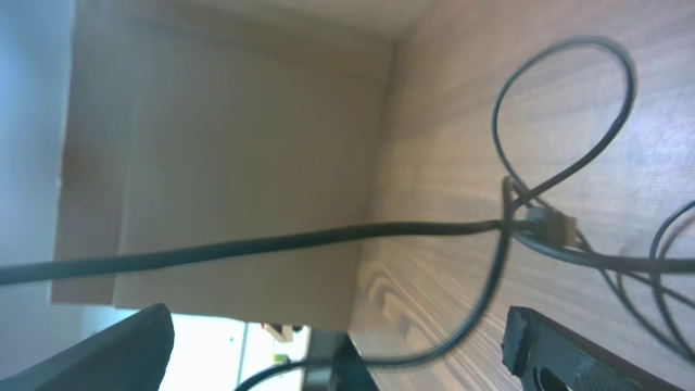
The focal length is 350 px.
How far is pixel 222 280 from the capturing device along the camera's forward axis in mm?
888

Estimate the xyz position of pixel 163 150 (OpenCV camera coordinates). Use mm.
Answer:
(-432, -106, 839)

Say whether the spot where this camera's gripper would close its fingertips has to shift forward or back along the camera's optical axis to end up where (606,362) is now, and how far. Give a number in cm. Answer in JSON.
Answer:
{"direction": "back", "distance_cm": 3.1}

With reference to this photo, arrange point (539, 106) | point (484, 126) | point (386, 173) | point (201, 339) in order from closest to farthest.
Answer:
point (539, 106)
point (484, 126)
point (386, 173)
point (201, 339)

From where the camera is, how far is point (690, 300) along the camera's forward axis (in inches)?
9.43

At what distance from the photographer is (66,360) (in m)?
0.063

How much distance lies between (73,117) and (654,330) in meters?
1.052

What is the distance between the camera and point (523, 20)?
1.447ft

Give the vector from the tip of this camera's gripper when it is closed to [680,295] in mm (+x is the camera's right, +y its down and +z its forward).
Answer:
(236, 36, 150)

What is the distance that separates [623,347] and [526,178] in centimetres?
18.8

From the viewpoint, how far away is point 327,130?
0.900 meters

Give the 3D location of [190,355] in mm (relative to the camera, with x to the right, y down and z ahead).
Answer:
(-1019, 1071, 2322)

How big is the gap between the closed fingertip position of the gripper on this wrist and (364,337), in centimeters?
79.2

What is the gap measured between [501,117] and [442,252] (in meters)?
0.218

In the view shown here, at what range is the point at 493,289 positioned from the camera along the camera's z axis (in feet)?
1.402

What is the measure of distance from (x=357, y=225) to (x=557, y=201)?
2.019 feet

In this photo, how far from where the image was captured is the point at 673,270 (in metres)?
0.250

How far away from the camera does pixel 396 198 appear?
760 millimetres

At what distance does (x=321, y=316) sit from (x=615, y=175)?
790mm

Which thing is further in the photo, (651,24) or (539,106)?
(539,106)

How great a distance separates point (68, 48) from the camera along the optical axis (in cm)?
80.2

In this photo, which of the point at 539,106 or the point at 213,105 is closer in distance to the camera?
the point at 539,106

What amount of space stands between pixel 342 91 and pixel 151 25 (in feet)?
1.541

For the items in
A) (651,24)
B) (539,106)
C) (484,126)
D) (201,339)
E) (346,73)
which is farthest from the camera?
(201,339)

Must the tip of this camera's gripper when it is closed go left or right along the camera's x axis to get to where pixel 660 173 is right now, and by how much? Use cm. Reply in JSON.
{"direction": "right", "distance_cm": 24.3}

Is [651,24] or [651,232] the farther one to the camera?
[651,24]

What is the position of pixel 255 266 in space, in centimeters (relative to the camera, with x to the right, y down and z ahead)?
(-22.5, 18.4, 89.8)
